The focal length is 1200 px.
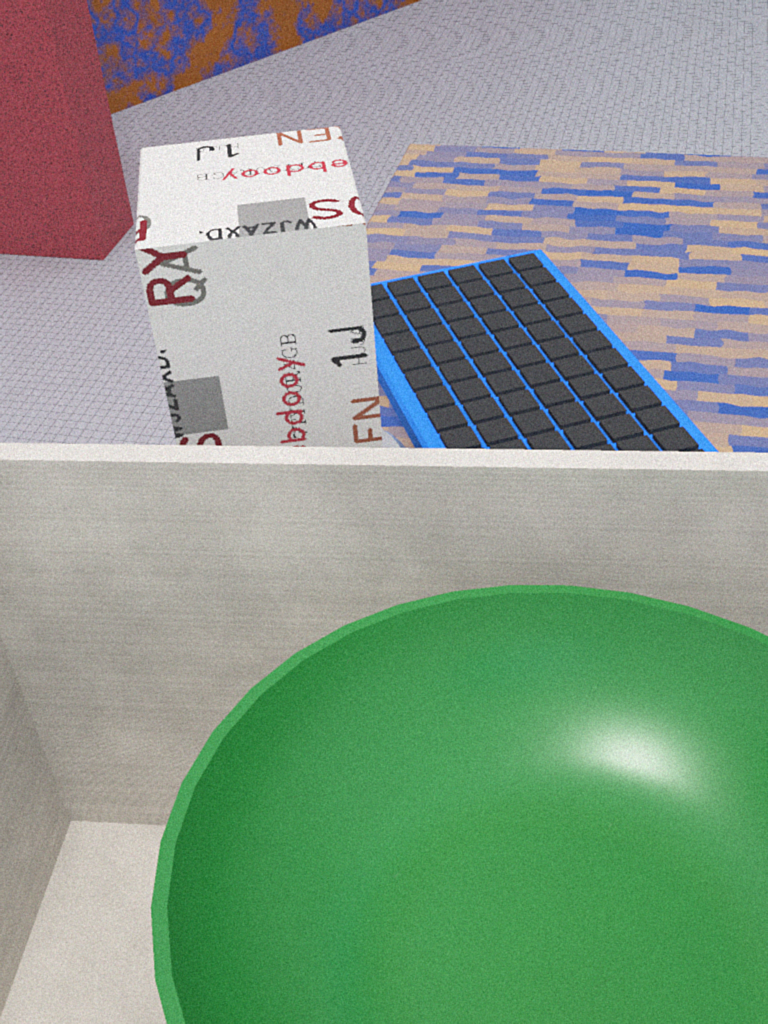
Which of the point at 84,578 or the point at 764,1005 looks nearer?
the point at 764,1005

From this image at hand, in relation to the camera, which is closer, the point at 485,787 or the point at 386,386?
the point at 485,787

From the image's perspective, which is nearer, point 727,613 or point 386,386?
point 727,613

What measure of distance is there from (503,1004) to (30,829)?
0.700 ft

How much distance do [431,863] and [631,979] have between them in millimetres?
50

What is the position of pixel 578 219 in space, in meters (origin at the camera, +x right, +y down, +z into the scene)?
(0.127, -0.191, 0.786)

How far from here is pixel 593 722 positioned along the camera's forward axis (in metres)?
0.30

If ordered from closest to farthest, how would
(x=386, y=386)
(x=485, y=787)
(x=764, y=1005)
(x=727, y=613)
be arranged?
(x=764, y=1005)
(x=485, y=787)
(x=727, y=613)
(x=386, y=386)

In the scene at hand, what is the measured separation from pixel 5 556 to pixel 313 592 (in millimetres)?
92

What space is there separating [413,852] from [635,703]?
67 mm

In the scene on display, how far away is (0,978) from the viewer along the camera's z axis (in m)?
0.38

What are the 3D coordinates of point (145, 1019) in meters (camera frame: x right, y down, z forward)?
(-0.075, 0.160, 0.380)

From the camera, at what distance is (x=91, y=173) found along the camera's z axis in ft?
7.87

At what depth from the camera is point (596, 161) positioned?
853 millimetres

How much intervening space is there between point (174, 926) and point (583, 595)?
5.05 inches

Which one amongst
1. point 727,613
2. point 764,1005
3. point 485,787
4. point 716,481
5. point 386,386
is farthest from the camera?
point 386,386

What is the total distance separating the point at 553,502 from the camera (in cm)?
32.1

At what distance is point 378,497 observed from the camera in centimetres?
32.6

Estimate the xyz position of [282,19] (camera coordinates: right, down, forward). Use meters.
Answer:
(-0.284, -1.376, 3.356)

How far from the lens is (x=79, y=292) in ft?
7.86

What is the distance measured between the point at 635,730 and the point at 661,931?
1.98 inches

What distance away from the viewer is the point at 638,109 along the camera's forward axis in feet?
9.62

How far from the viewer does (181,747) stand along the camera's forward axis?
40.5 centimetres
